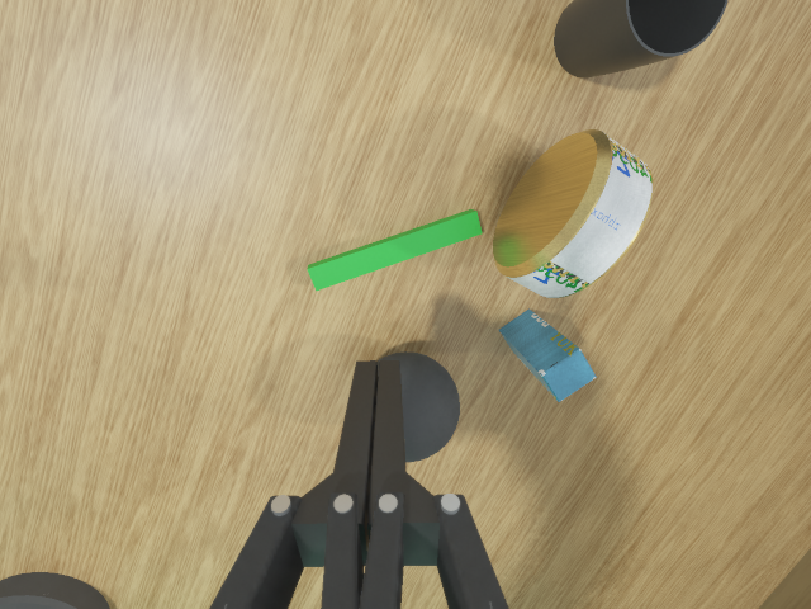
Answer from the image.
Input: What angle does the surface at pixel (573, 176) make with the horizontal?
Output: 90°
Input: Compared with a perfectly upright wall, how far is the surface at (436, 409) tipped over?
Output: 55°
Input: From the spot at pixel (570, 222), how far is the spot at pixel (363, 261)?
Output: 12cm
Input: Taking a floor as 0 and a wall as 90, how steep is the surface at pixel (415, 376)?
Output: 62°
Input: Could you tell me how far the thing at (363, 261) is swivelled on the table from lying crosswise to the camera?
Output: 17°
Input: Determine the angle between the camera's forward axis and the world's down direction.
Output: 21°
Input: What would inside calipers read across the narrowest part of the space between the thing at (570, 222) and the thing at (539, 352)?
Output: 3cm
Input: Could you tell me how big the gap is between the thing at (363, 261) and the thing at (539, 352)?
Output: 7cm
